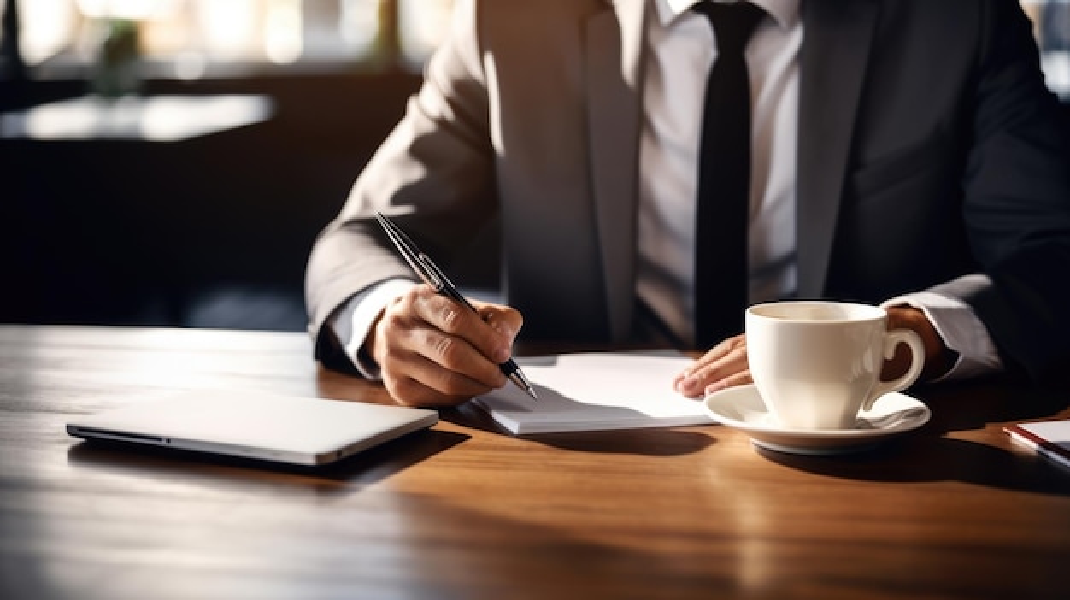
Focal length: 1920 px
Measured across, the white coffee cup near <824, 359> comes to 0.1 m.
